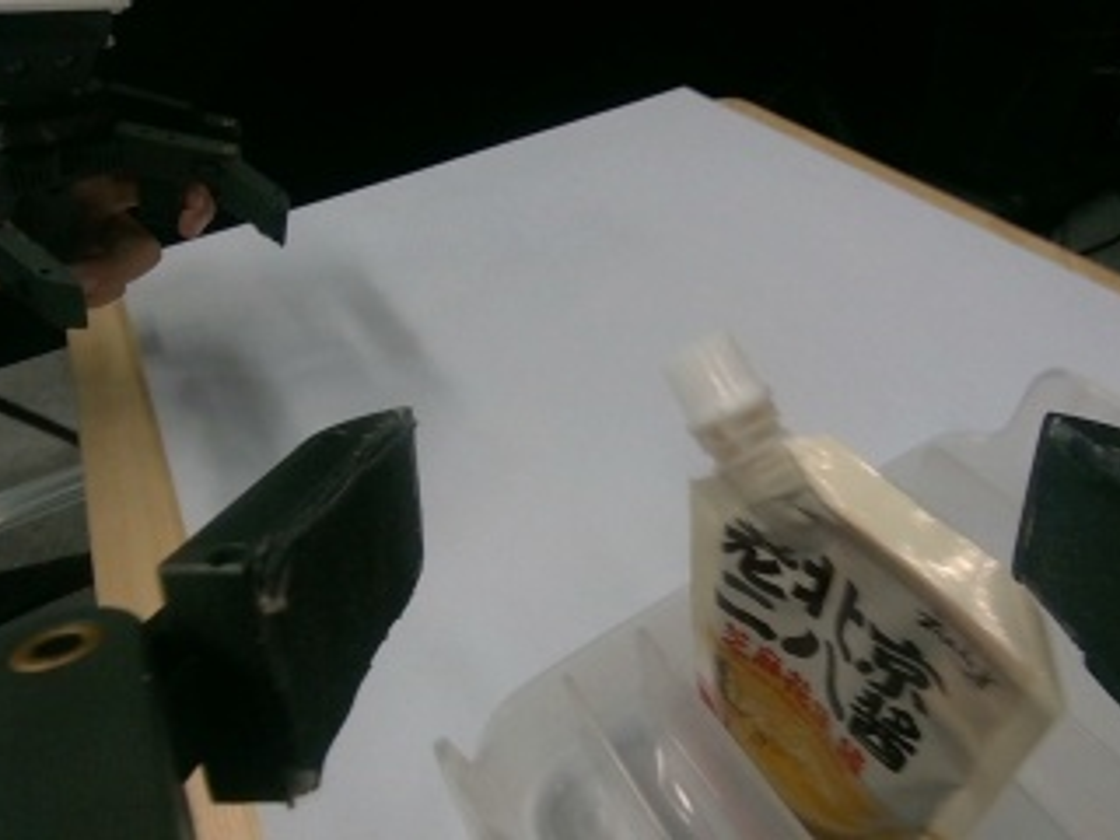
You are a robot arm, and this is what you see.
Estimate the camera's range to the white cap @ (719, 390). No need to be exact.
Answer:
0.16 m
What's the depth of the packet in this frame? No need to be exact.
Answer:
0.16 m
